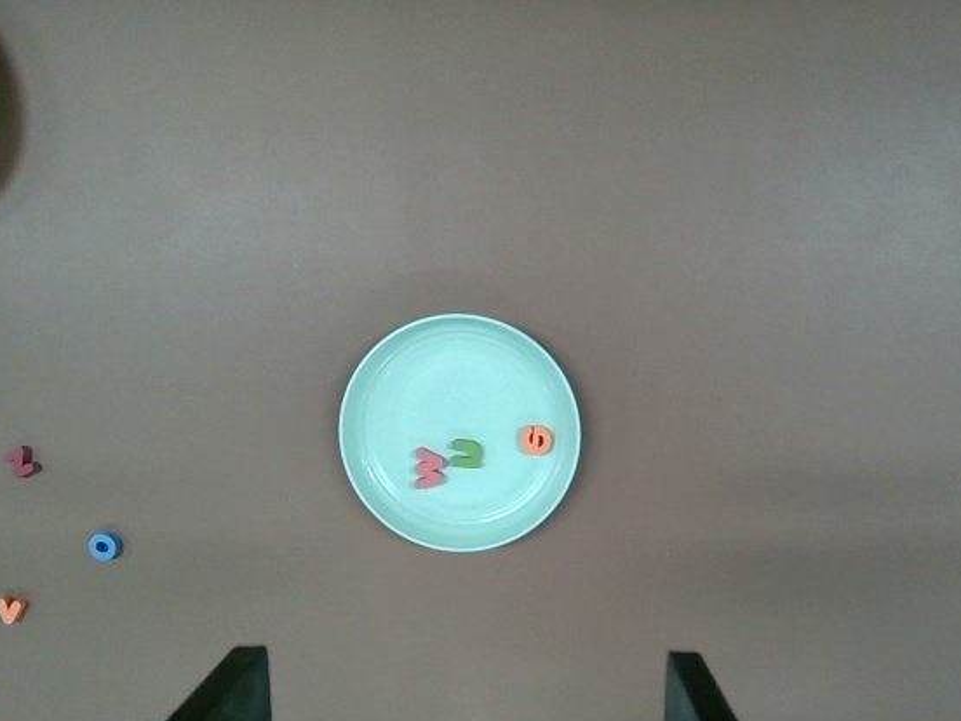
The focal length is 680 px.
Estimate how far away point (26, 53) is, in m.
0.54
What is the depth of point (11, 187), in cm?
56.2
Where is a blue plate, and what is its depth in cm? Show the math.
Position in the image: (450, 378)
Edge pixels: (374, 347), (544, 517)
Size in the image = √((544 − 374)² + (517 − 347)²) = 240 px
Real size ≈ 19.8 cm
Depth = focal length × real size / size in the image = 680 × 19.8 / 240 = 56.1 cm
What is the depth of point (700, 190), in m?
0.54
